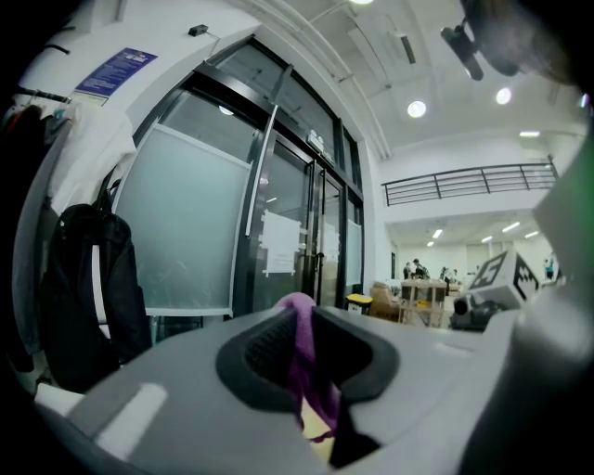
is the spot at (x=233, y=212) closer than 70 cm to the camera No
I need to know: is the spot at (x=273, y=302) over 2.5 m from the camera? No
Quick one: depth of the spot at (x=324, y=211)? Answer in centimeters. ~179.7 cm
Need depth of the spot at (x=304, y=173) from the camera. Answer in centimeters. ~171.8 cm
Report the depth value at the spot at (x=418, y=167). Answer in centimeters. ~329.7 cm
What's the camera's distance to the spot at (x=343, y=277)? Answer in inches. ~83.9 in
